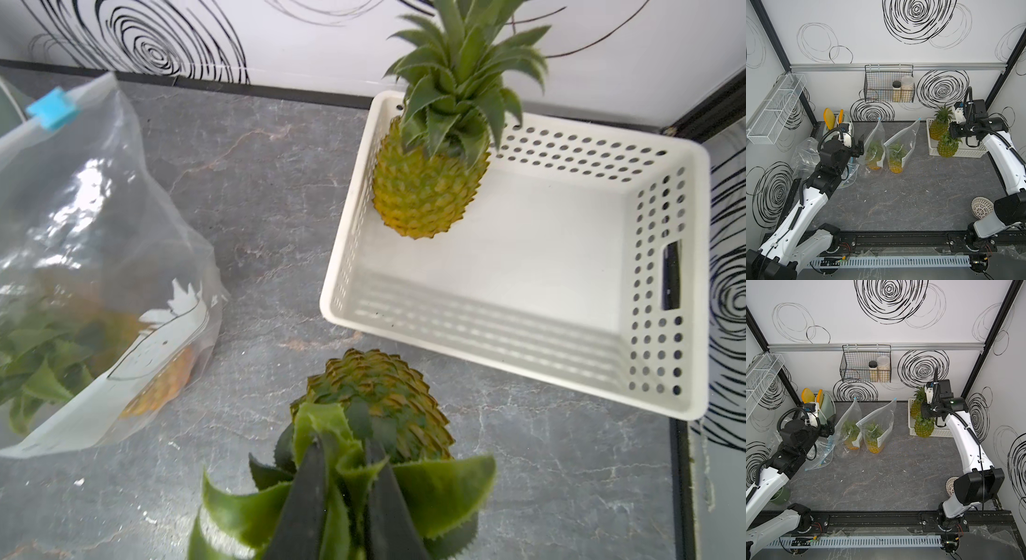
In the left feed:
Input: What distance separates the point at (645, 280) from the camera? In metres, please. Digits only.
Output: 0.365
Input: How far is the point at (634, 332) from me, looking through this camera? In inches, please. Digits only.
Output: 14.3
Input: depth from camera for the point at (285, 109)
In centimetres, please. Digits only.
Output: 44.9
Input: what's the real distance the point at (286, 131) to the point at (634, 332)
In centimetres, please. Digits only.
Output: 48.2
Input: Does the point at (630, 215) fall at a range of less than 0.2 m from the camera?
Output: No
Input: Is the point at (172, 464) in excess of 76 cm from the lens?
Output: No
